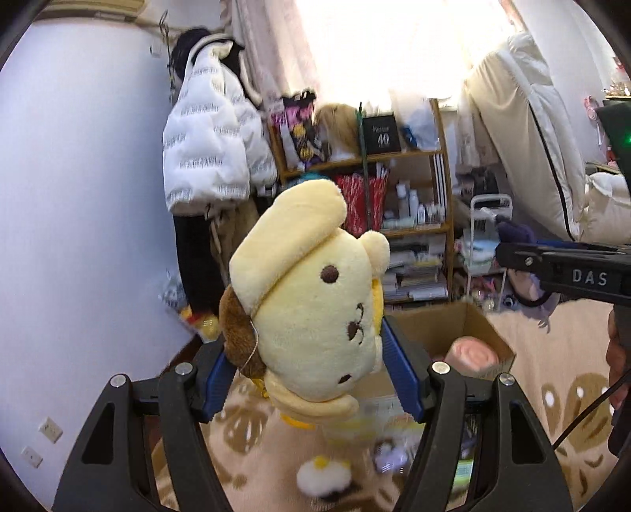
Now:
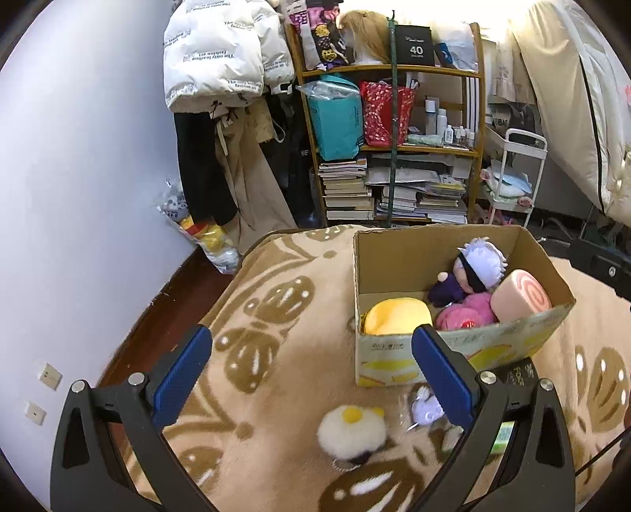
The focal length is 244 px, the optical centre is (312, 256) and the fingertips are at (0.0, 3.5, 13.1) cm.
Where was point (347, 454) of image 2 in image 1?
[318, 491]
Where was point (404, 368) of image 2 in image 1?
[365, 427]
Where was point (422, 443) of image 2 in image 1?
[386, 486]
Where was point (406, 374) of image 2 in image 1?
[366, 432]
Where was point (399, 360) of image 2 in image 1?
[360, 420]
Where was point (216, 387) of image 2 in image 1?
[216, 450]
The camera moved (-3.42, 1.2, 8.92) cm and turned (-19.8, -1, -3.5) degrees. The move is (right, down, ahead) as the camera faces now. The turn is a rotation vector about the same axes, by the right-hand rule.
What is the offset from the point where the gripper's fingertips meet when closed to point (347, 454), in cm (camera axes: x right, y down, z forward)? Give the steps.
In image 1: (318, 491)
Lens distortion: too large to triangulate
Depth by eye ≈ 15.6 cm
Right of the camera ≈ 3.1 cm
Down from the camera ≈ 17.0 cm
Offset = (right, down, depth) − fingertips = (3.1, 17.0, 15.6) − (0.0, 3.5, 13.1) = (3.1, 13.5, 2.5) cm
Is that point where the fingertips would close? no
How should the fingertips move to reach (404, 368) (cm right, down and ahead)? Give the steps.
In image 1: (365, 427)
Lens distortion: too large to triangulate
Depth by eye ≈ 19.7 cm
Right of the camera ≈ 8.6 cm
Down from the camera ≈ 10.4 cm
Offset = (right, down, depth) − fingertips = (8.6, 10.4, 19.7) − (0.0, 3.5, 13.1) = (8.6, 6.9, 6.6) cm
Is that point where the fingertips would close? no
